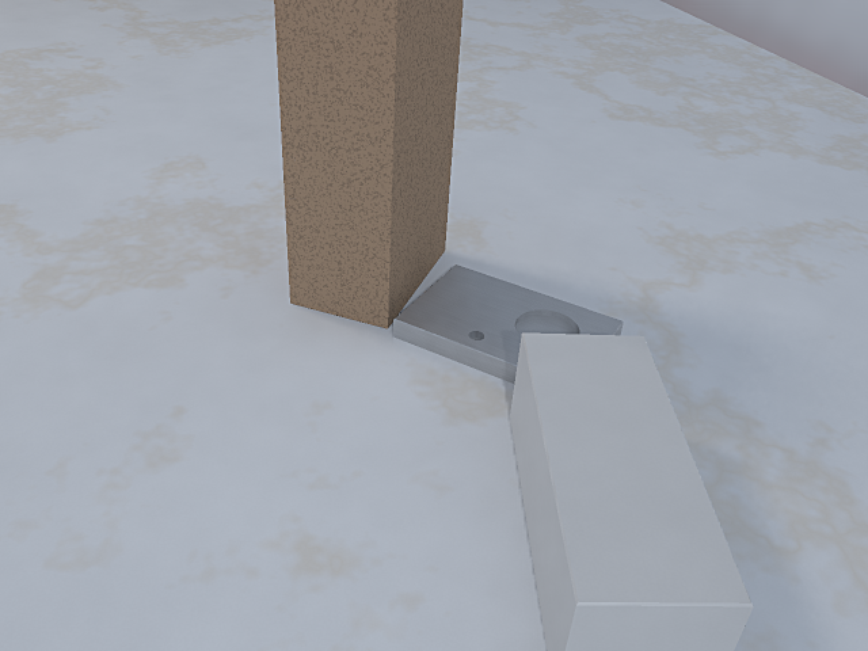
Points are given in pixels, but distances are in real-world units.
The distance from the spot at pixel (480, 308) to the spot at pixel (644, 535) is 0.181m.
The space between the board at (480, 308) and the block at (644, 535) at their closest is 0.008m.
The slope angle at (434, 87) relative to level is 90 degrees.
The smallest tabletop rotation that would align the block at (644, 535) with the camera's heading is 4 degrees.
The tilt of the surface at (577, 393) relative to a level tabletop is 0 degrees.
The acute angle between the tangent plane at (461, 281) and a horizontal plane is 0 degrees.
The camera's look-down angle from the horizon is 35 degrees.
